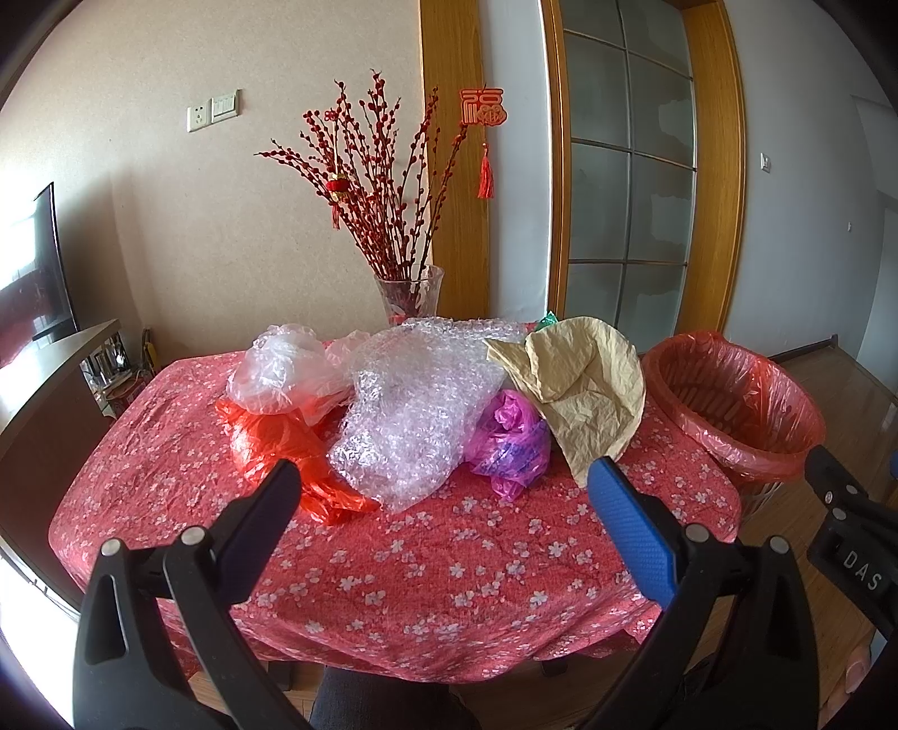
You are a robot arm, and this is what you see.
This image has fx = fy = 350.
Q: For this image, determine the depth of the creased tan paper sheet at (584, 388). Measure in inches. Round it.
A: ~10 inches.
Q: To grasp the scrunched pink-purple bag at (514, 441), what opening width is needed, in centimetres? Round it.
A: ~6 centimetres.
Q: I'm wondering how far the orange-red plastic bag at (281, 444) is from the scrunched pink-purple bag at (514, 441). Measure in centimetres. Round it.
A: ~17 centimetres.
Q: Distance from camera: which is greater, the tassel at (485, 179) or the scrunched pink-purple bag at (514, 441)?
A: The tassel.
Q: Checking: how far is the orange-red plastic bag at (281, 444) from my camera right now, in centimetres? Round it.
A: ~24 centimetres.
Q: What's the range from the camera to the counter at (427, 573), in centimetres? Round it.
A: ~19 centimetres.
